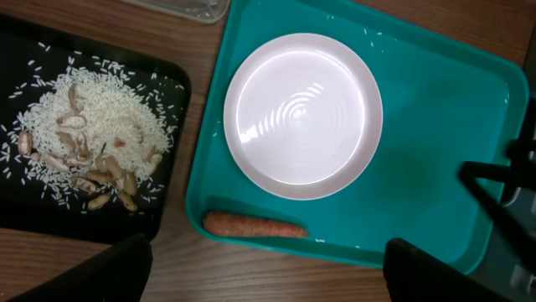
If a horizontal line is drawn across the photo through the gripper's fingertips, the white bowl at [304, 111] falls above it.
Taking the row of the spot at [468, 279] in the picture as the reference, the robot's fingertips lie above it.
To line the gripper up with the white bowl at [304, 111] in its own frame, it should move 4 centimetres to the right and 3 centimetres down.
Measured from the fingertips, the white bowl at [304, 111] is 25 centimetres away.
